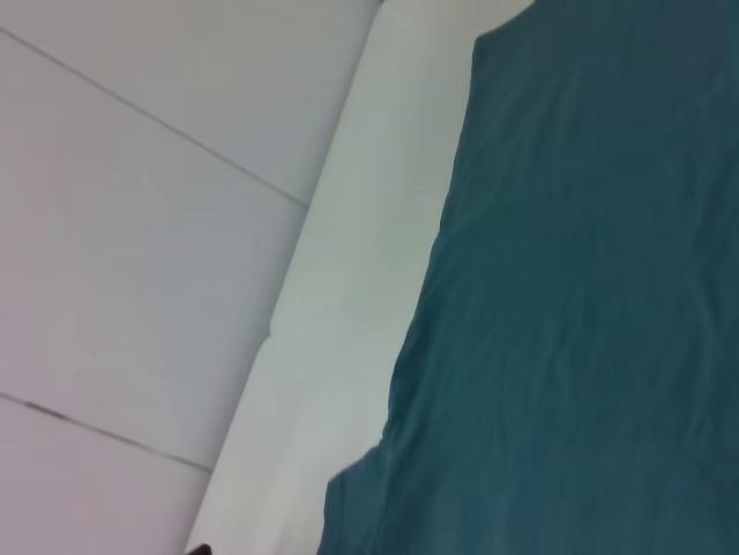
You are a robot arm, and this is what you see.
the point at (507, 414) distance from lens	17.5 inches.
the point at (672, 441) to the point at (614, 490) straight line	1.5 inches.
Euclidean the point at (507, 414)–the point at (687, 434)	5.1 inches.
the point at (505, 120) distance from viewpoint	24.4 inches.
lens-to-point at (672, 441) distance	13.3 inches.
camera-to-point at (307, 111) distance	41.3 inches.
